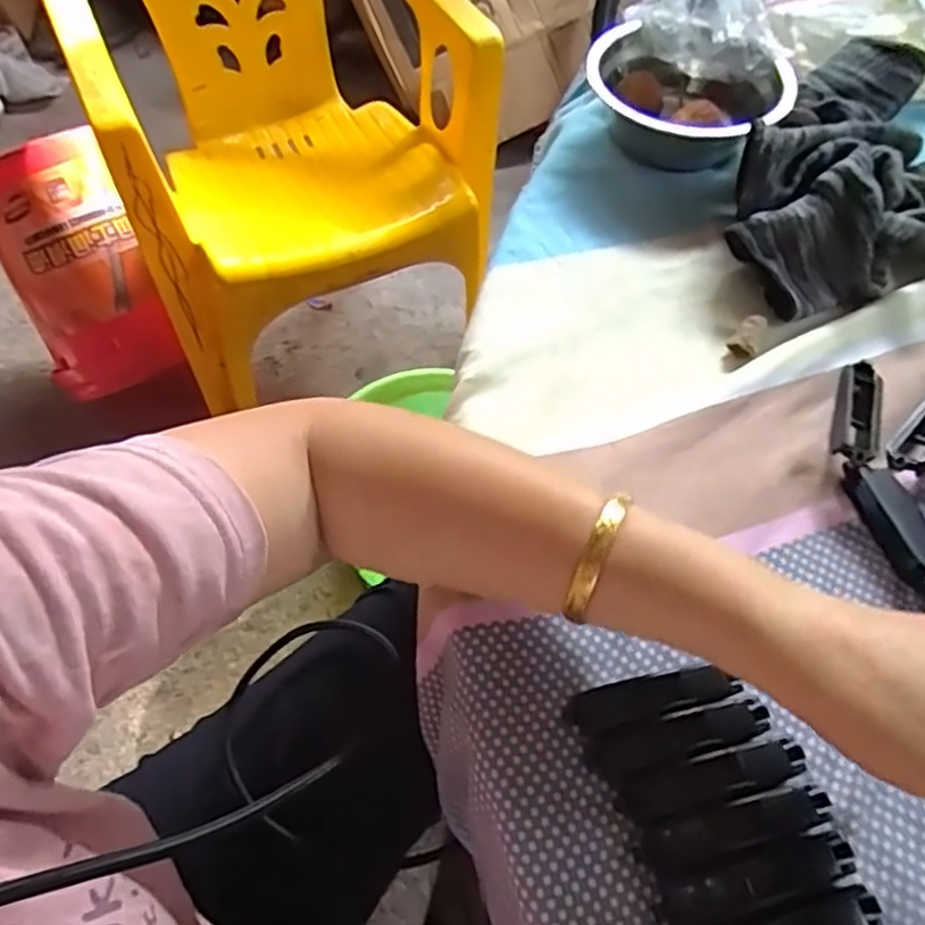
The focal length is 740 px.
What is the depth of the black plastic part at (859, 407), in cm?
38.2
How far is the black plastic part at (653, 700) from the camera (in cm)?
30.9
